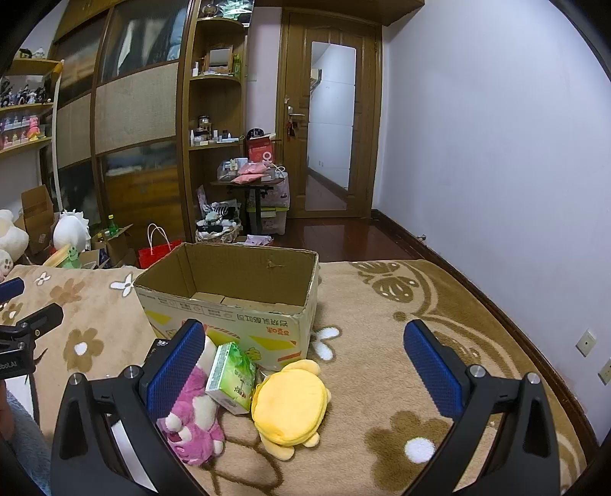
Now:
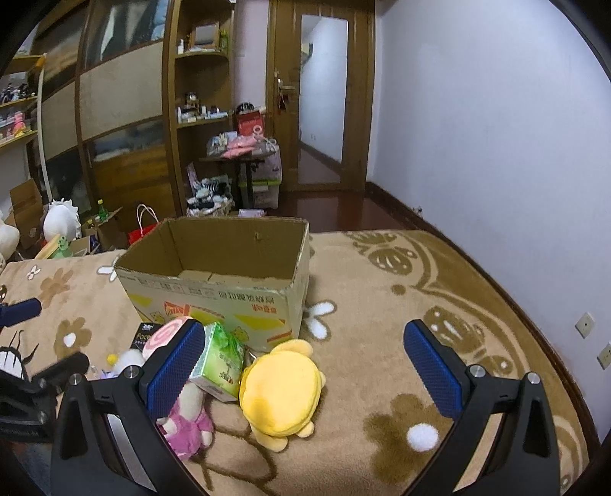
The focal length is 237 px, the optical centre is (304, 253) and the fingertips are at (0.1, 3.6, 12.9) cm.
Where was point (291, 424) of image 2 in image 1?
[298, 434]
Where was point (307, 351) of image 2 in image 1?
[315, 370]
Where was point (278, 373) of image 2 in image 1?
[289, 388]
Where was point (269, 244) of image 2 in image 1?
[281, 272]
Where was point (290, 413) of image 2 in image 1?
[299, 424]
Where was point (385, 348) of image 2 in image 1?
[387, 369]
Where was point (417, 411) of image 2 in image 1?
[415, 426]
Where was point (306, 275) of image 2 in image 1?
[314, 302]
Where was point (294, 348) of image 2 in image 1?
[303, 367]
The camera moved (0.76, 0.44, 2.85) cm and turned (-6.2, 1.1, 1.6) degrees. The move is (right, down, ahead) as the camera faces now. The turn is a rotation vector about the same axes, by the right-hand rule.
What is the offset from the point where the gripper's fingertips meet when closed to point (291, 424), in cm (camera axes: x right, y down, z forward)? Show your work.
Same point in image 1: (298, 434)
Lens distortion: too large to triangulate
Estimated depth ≈ 16.3 cm
Right of the camera ≈ -1.2 cm
Down from the camera ≈ 14.7 cm
From the fingertips = (right, down, depth) − fingertips = (-1.2, 14.7, 16.3) − (0.1, 3.6, 12.9) = (-1.3, 11.1, 3.4) cm
Would the fingertips close on that exact spot? no
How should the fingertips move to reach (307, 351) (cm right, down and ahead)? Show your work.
Same point in image 1: (315, 370)
Lens distortion: too large to triangulate
Estimated depth ≈ 22.5 cm
Right of the camera ≈ 0.2 cm
Down from the camera ≈ 10.0 cm
From the fingertips = (right, down, depth) − fingertips = (0.2, 10.0, 22.5) − (0.1, 3.6, 12.9) = (0.1, 6.4, 9.6) cm
Would the fingertips close on that exact spot? no
